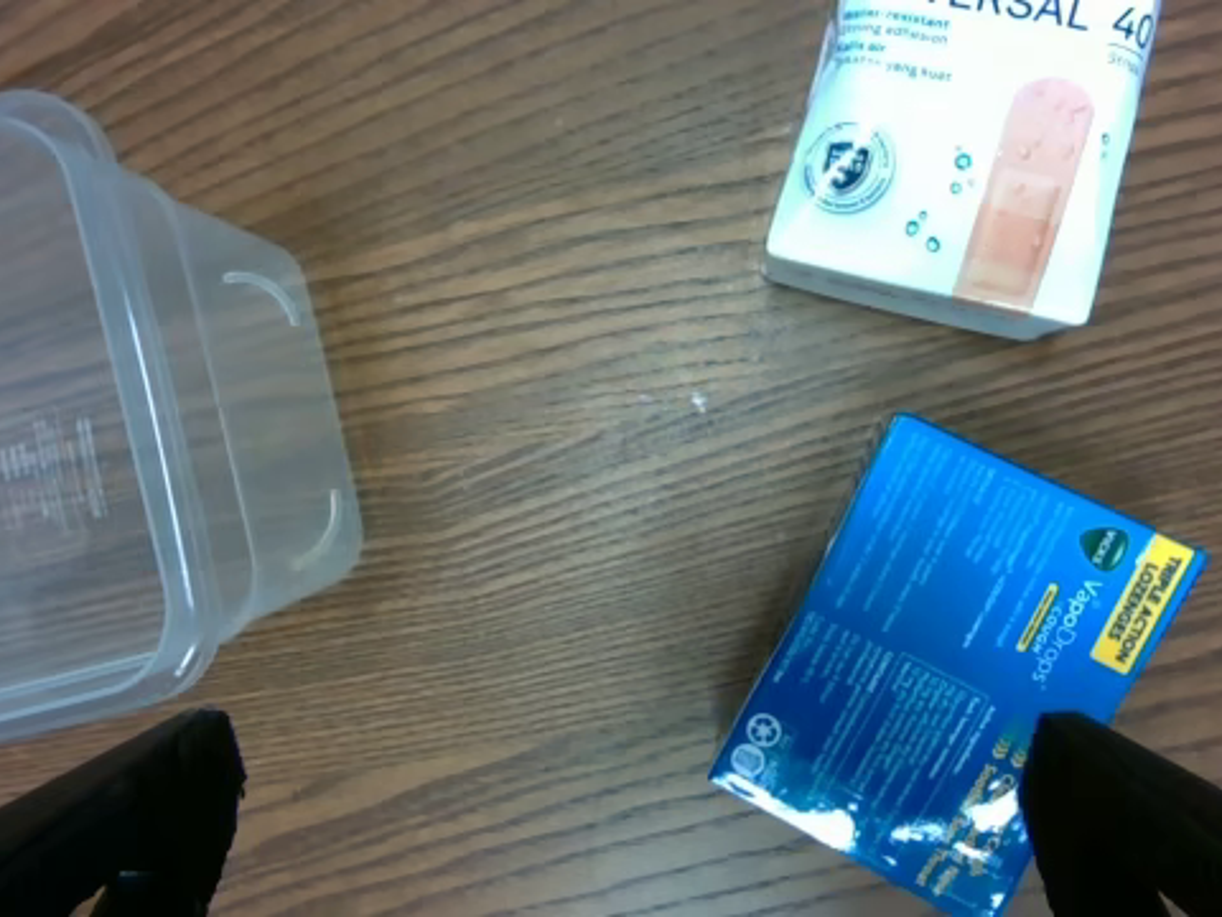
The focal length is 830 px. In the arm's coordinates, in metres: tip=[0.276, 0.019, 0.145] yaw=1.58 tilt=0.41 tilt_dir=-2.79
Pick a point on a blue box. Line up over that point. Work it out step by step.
Blue box: at (996, 594)
Going straight down, the gripper lands at: (697, 551)
Gap right in the picture ~ 0.077 m
Gap up in the picture ~ -0.004 m
Picture right, in the arm's axes = (cos(yaw), sin(yaw)) = (cos(1.58), sin(1.58)) = (-0.009, 1.000)
Picture up, in the arm's axes = (-sin(yaw), cos(yaw)) = (-1.000, -0.009)
Move = gap right * picture right + gap up * picture up = 0.077 * (-0.009, 1.000) + (-0.004) * (-1.000, -0.009) = (0.003, 0.077) m
New position = tip + move = (0.276, 0.019) + (0.003, 0.077) = (0.279, 0.096) m
Length of the move = sqrt(0.003**2 + 0.077**2) = 0.077 m
Lined up to begin with (within 0.02 m)? 0.077 >= 0.02, so no
